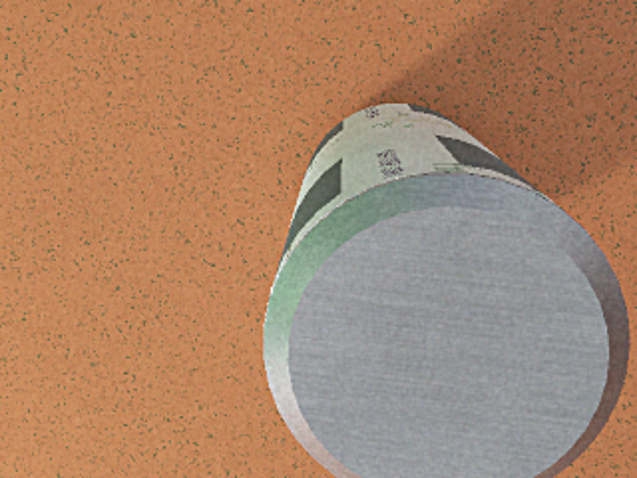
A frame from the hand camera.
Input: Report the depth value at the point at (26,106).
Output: 25.0 cm
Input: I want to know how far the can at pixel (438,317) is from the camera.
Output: 12.2 cm
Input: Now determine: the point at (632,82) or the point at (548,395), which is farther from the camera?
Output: the point at (632,82)
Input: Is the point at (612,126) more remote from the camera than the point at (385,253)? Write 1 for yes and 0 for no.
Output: 1
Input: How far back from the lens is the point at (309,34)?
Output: 24.3 cm
